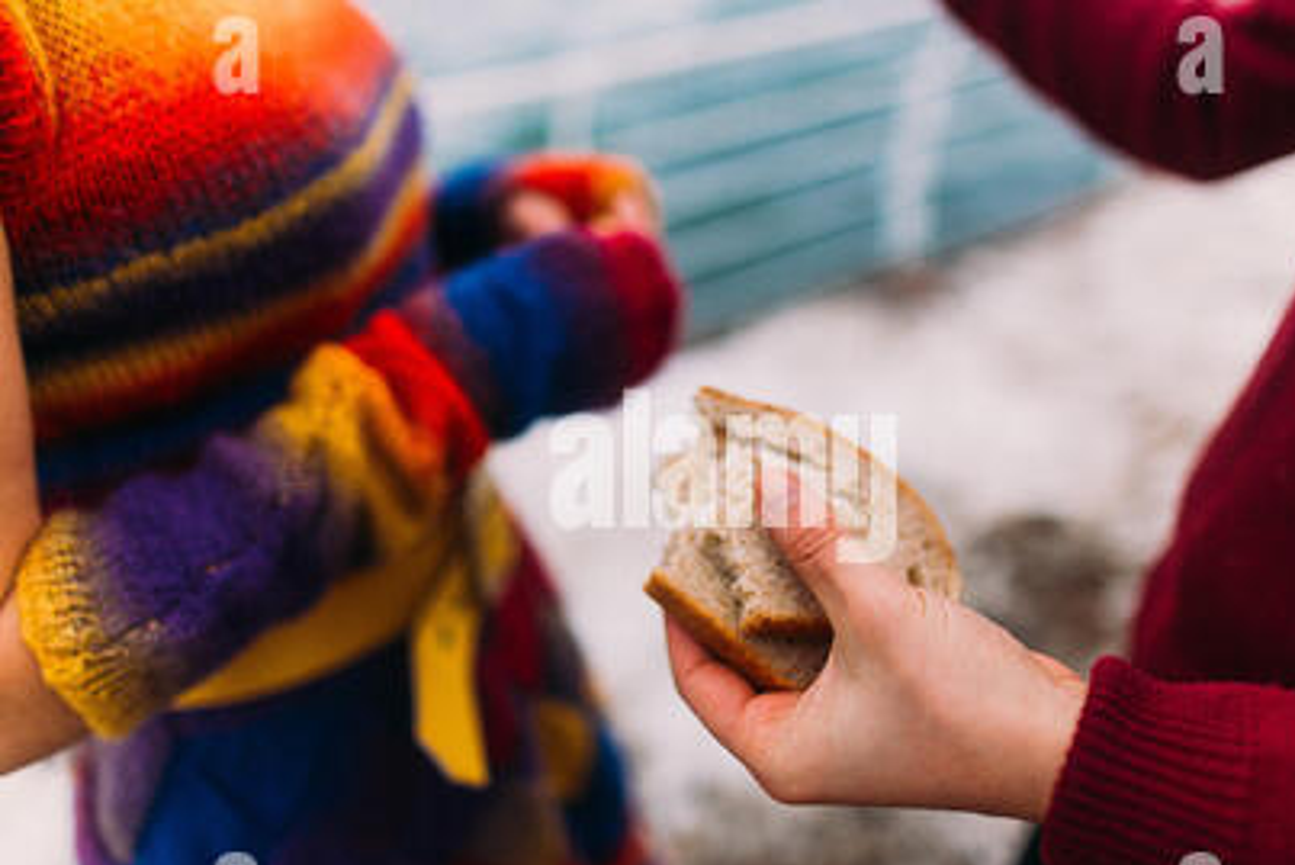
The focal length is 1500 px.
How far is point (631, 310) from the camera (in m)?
0.538
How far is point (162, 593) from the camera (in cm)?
43.1
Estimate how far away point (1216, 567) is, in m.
0.498
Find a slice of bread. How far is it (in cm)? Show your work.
Position in the image: (750, 561)
Edges: (647, 583), (914, 493)
Size in pixels = sqrt((914 - 647)**2 + (583 - 493)**2) = 282 px
True size ~ 8.8 cm
Depth = focal length * true size / size in pixels = 1500 * 8.8 / 282 = 46.8 cm
